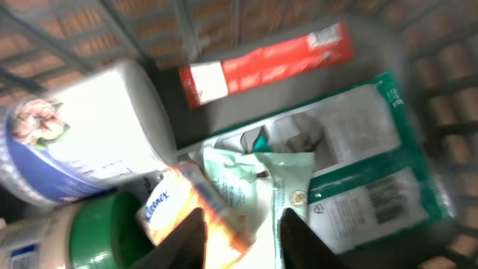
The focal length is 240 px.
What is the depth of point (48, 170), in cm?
13.4
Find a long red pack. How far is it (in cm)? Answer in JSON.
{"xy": [213, 79], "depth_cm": 20.5}
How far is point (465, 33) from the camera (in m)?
0.17
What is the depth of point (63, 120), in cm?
13.2
